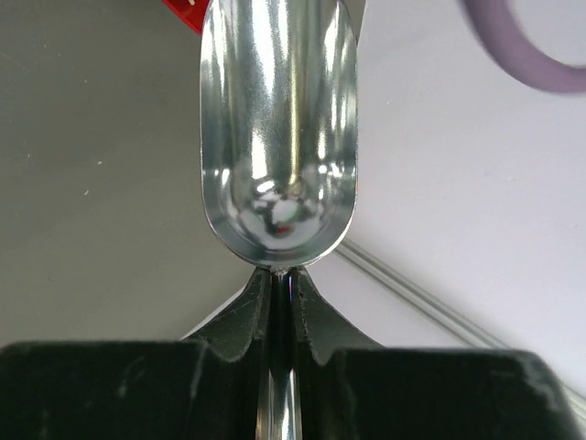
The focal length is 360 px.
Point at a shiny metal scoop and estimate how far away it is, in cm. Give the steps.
Pixel: (279, 133)
Endpoints: (201, 133), (356, 133)
Span in the image = 356 - 201 = 155 px
Real span ≈ 5.7 cm
Distance from the camera = focal length × real span / span in the image = 360 × 5.7 / 155 = 13.2 cm
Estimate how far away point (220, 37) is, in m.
0.122
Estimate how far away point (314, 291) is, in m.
0.114
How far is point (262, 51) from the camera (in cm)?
12.0
